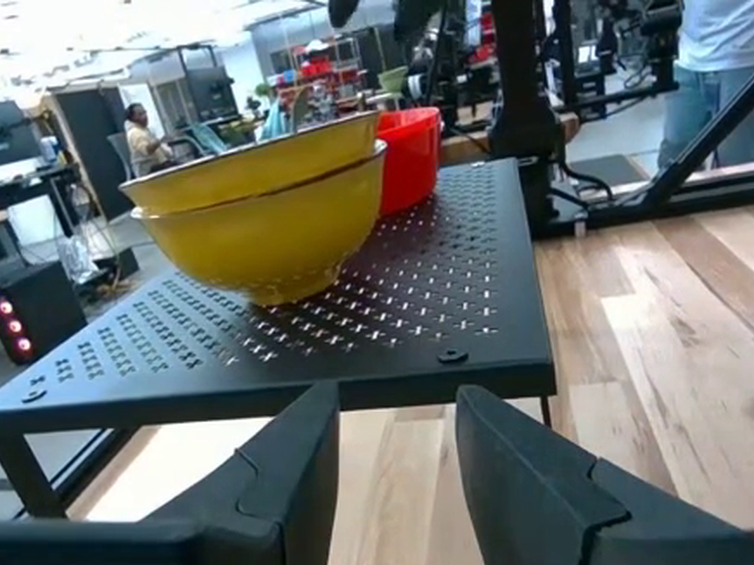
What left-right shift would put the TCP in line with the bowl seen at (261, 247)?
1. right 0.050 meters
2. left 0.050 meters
2.
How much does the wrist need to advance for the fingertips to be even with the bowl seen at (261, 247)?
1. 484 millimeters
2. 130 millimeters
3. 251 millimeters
2.
